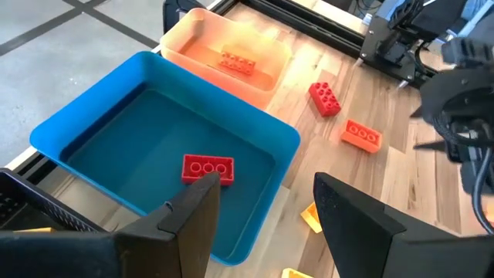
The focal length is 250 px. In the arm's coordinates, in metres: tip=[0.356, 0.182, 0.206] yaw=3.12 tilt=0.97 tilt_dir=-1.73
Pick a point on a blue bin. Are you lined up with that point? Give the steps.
Blue bin: pixel (93, 116)
Going straight down, the gripper lands at: (221, 264)
Error right in the image ≈ -0.180 m
Error up in the image ≈ 0.162 m
Image right, in the arm's axes = (cos(yaw), sin(yaw)) = (cos(3.12), sin(3.12)) = (-1.000, 0.022)
Image up, in the arm's axes = (-sin(yaw), cos(yaw)) = (-0.022, -1.000)
Move = error right · image right + error up · image up = -0.180 · (-1.000, 0.022) + 0.162 · (-0.022, -1.000) = (0.176, -0.166) m
New position = tip + move = (0.356, 0.182) + (0.176, -0.166) = (0.532, 0.016) m
Distance to move = √(0.176² + (-0.166)²) = 0.242 m
Lined up (within 0.02 m)? 0.242 ≥ 0.02, so no
